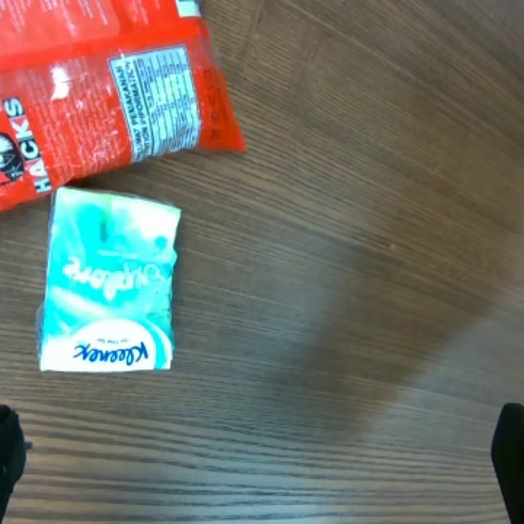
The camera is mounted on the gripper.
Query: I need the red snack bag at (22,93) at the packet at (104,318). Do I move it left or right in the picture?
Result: Right.
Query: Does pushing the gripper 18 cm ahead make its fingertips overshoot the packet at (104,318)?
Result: Yep.
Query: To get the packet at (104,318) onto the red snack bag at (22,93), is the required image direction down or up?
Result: Up.
